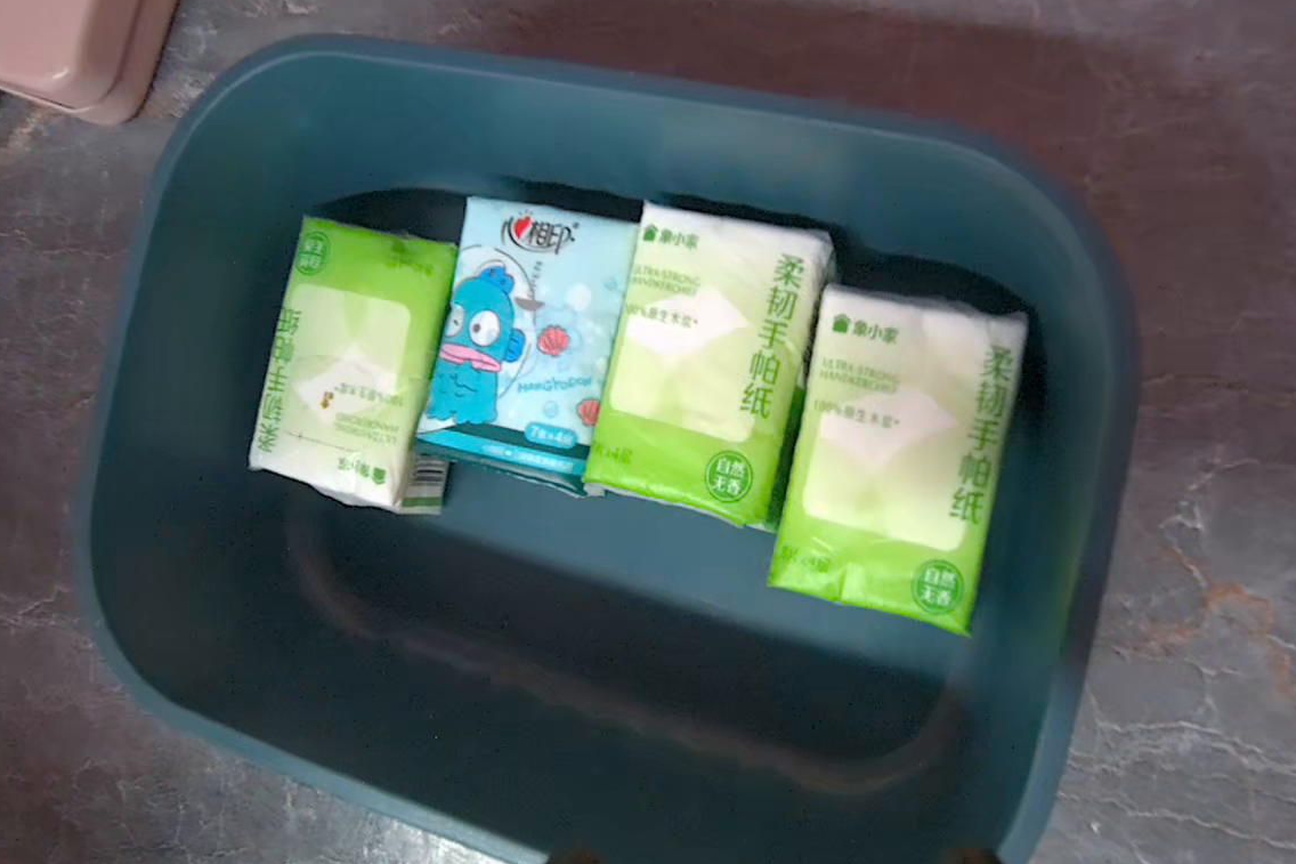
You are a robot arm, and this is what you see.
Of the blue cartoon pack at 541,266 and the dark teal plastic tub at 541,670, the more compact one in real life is the blue cartoon pack.
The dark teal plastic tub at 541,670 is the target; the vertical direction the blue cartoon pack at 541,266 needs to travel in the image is down.
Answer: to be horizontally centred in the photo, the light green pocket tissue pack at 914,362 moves left.
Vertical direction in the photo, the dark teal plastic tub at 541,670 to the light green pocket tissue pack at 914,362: up.
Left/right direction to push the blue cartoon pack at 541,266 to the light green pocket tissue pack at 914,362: right.
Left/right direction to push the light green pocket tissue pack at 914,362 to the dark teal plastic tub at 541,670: left.
